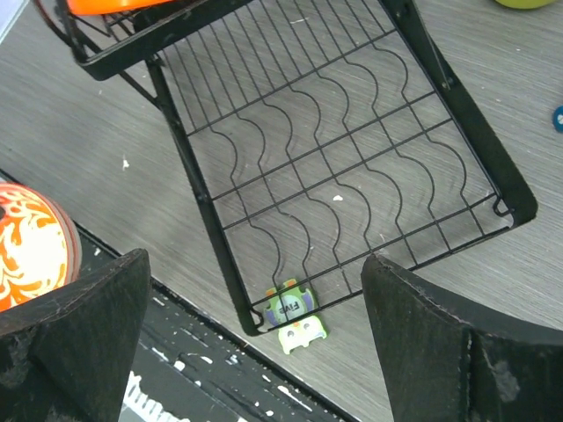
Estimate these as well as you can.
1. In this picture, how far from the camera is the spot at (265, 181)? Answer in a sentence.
Seen from the camera, the spot at (265, 181) lies at a depth of 0.438 m.
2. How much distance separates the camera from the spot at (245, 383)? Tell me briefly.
The spot at (245, 383) sits 0.411 m from the camera.
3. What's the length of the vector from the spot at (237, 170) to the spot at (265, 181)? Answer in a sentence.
The spot at (265, 181) lies at a distance from the spot at (237, 170) of about 0.038 m.
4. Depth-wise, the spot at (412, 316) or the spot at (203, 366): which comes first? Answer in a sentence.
In this photo, of the spot at (412, 316) and the spot at (203, 366), the one closer to the camera is the spot at (412, 316).
